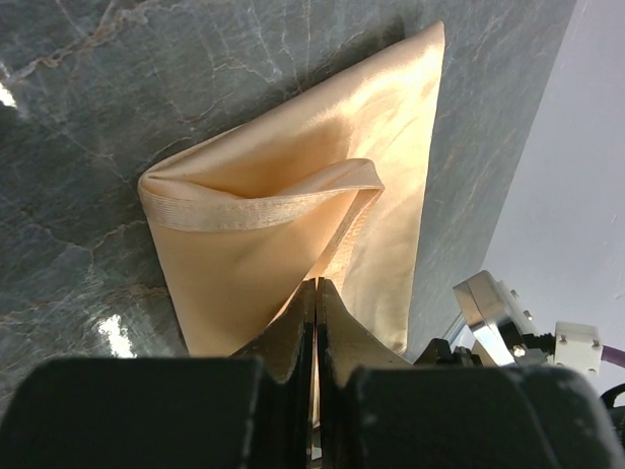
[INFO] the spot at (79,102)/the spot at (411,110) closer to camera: spot at (79,102)
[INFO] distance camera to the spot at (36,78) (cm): 8.1
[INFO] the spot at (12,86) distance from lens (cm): 7.8
